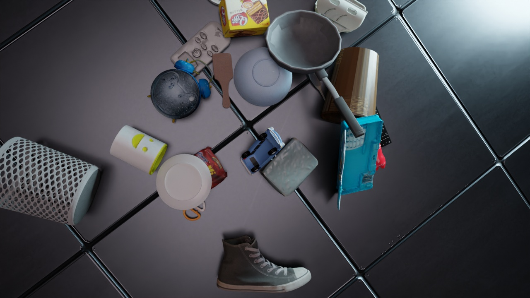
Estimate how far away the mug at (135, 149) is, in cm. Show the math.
Edges: (114, 137), (161, 161)
True size ~ 12.4 cm
Apparent size = sqrt((161 - 114)**2 + (161 - 137)**2) = 53 px
Focal length ~ 380 px
Distance from the camera = focal length * true size / apparent size = 380 * 12.4 / 53 = 88.9 cm
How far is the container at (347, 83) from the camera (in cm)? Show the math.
Edges: (342, 49), (342, 121)
True size ~ 17.8 cm
Apparent size = 121 - 49 = 72 px
Distance from the camera = focal length * true size / apparent size = 380 * 17.8 / 72 = 93.9 cm
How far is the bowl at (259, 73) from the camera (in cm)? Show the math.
Edges: (240, 57), (282, 99)
True size ~ 14.6 cm
Apparent size = sqrt((282 - 240)**2 + (99 - 57)**2) = 59 px
Distance from the camera = focal length * true size / apparent size = 380 * 14.6 / 59 = 94.0 cm
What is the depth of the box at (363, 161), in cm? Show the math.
Edges: (344, 120), (338, 209)
True size ~ 21.3 cm
Apparent size = sqrt((344 - 338)**2 + (209 - 120)**2) = 89 px
Distance from the camera = focal length * true size / apparent size = 380 * 21.3 / 89 = 90.9 cm
